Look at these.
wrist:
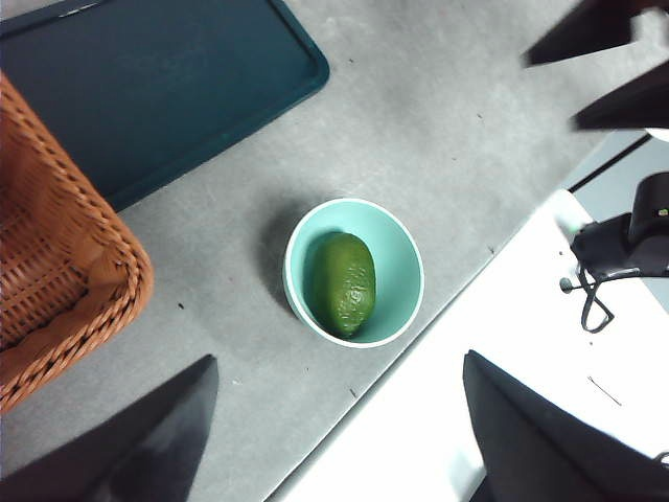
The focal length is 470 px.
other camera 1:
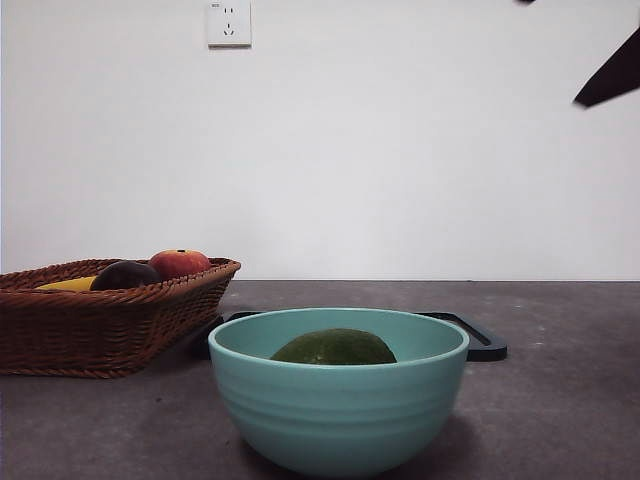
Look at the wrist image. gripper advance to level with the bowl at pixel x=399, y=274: 272 millimetres
